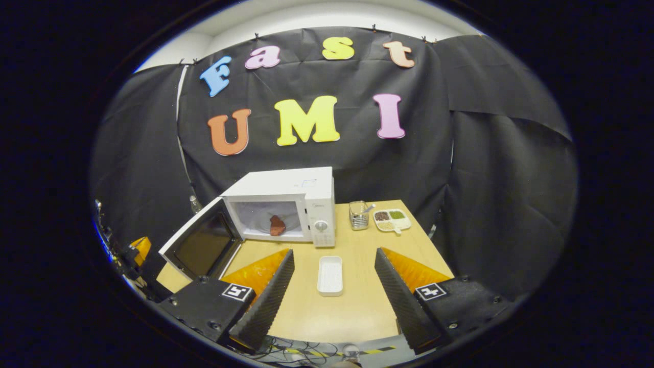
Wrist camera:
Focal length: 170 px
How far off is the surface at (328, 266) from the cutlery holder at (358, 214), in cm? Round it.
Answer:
Roughly 29cm.
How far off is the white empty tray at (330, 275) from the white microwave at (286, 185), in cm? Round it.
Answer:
Roughly 38cm.
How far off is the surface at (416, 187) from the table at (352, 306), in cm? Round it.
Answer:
Roughly 90cm.
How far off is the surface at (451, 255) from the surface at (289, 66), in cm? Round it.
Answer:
Roughly 187cm.
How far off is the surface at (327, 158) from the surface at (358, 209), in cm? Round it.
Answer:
Roughly 40cm.
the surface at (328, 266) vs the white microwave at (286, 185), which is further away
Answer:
The white microwave at (286, 185).
